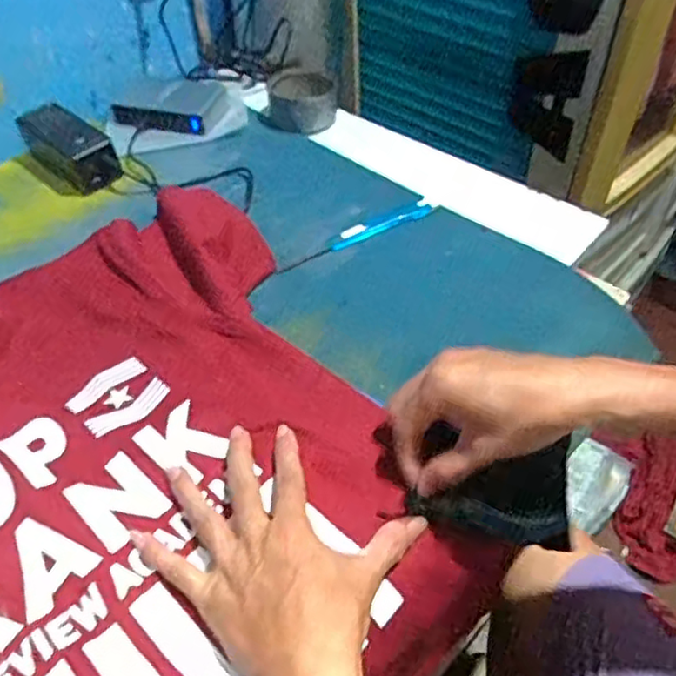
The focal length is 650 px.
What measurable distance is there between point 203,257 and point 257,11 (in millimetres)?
454

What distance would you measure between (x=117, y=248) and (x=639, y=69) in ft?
2.583

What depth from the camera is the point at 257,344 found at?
1.758 feet

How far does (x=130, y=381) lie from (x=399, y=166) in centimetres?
41.7

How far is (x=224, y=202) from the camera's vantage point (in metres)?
0.658

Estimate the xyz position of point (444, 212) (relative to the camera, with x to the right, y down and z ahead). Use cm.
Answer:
(10.5, -12.3, 63.8)

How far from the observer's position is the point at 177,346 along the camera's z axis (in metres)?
0.546

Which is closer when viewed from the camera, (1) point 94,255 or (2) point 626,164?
(1) point 94,255

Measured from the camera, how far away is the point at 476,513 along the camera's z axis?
0.440 meters

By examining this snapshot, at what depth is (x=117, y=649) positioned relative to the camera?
0.392m

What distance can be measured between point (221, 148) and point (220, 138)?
17 mm

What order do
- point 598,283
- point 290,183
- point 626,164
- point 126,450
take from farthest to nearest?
1. point 626,164
2. point 290,183
3. point 598,283
4. point 126,450

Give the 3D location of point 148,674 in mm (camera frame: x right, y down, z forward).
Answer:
(-113, 200, 383)

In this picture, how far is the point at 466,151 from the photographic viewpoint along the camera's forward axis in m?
1.025

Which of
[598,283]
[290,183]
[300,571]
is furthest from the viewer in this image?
[290,183]

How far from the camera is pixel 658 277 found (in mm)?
1624

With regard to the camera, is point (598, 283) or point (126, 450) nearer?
point (126, 450)

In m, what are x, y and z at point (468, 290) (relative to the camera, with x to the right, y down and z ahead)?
(0.117, -0.043, 0.578)

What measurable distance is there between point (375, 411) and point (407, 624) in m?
0.151

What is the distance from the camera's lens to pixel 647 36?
845 millimetres

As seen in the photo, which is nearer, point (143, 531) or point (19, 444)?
point (143, 531)

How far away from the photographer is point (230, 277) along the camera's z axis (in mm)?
583

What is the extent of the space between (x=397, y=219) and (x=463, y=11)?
427 millimetres
